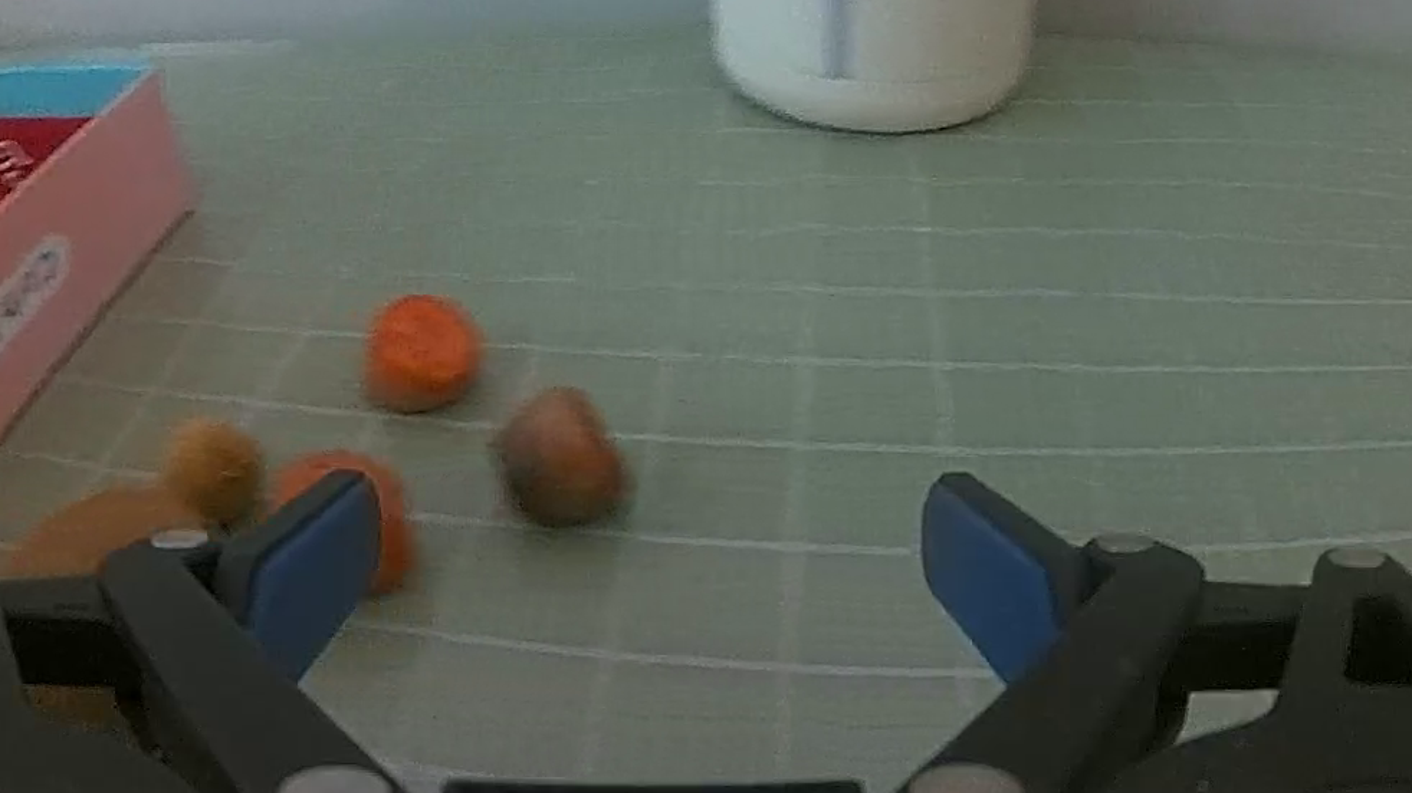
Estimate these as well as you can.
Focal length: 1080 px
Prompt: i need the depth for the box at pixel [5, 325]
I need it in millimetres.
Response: About 274 mm.

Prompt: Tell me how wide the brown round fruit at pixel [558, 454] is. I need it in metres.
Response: Roughly 0.027 m.

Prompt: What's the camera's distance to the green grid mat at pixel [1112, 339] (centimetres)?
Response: Close to 29.3 cm.

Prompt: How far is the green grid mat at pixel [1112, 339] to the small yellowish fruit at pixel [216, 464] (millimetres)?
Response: They're about 245 mm apart.

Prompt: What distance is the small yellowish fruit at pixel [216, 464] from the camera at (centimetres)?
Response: Looks like 23.8 cm.

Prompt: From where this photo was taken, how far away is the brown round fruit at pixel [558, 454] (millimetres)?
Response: Approximately 231 mm.

